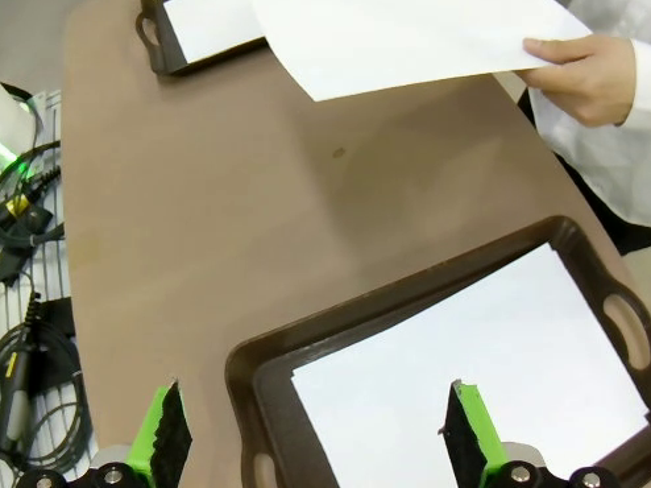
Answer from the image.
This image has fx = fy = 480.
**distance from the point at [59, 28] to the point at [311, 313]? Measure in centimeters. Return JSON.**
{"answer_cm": 266.1}

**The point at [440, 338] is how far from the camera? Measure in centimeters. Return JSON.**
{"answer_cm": 44.0}

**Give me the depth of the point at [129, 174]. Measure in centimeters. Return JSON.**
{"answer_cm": 57.6}

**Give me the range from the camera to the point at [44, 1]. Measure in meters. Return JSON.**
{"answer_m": 2.438}

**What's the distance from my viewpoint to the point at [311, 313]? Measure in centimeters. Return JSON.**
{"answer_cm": 47.1}

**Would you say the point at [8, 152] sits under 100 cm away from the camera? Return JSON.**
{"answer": true}

